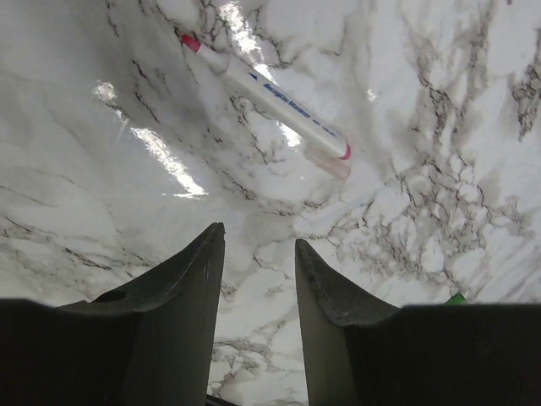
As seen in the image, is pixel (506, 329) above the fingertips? No
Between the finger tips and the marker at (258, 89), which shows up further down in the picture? The finger tips
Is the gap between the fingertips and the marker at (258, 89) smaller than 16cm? Yes
